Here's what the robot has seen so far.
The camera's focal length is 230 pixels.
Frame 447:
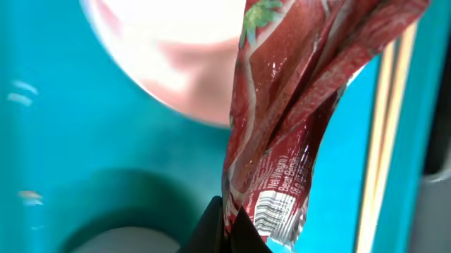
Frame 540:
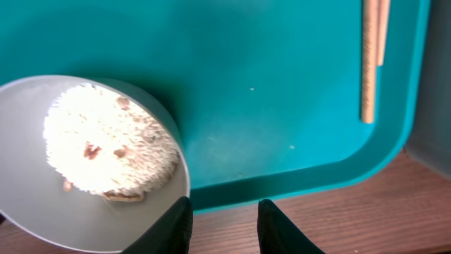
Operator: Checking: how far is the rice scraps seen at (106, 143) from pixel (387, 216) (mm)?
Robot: 248
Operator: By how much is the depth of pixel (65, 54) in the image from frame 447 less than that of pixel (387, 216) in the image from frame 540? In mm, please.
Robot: 56
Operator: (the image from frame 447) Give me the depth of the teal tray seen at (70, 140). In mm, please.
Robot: 165
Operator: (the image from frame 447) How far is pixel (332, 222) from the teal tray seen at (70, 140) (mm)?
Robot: 214
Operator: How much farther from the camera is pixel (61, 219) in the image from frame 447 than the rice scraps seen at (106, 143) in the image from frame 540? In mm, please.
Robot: 23
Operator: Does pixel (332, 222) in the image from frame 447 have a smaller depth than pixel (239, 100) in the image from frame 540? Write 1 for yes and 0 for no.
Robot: 0
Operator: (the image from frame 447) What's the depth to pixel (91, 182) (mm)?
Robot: 171
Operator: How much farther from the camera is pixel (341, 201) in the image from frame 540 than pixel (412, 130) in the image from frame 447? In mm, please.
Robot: 36
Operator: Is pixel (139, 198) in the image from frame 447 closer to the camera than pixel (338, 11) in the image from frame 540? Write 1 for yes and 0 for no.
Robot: 0
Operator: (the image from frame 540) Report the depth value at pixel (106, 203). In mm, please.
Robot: 175
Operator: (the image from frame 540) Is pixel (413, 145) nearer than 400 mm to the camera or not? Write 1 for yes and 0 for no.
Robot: 1
